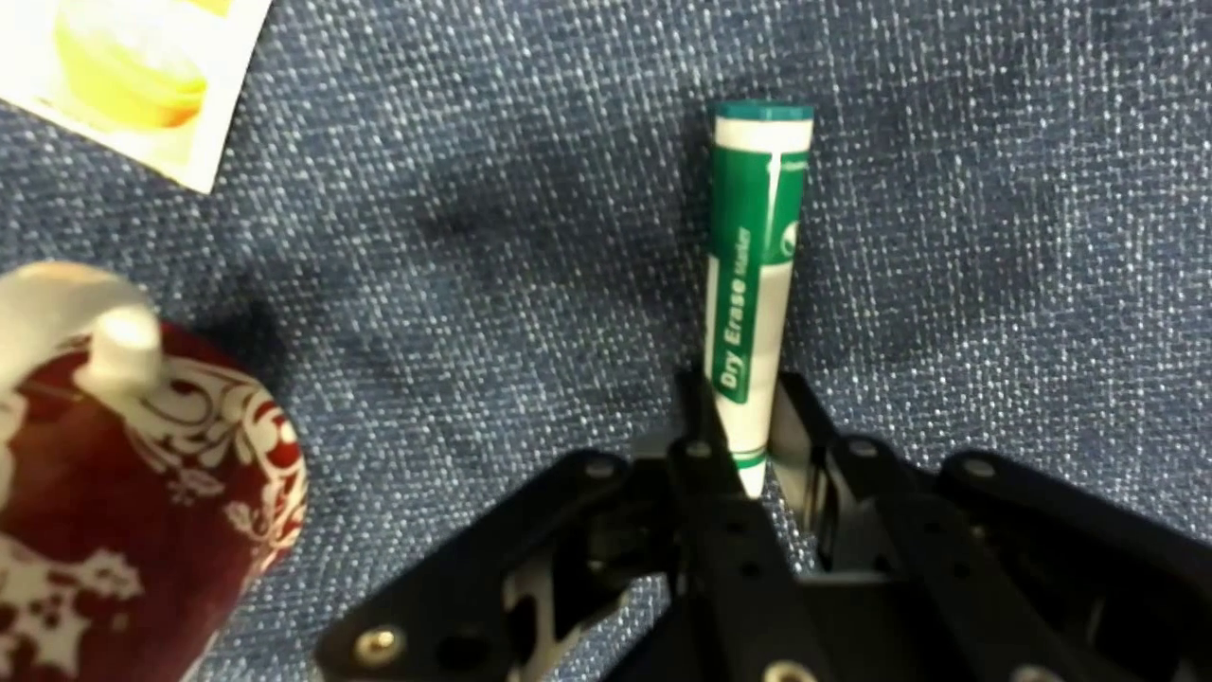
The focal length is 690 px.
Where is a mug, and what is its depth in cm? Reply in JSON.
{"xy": [153, 475], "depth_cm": 13.1}
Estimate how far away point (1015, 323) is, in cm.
17.4
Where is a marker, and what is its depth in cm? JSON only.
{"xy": [763, 129], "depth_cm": 13.8}
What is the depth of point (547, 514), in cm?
10.7
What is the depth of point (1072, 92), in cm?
15.3
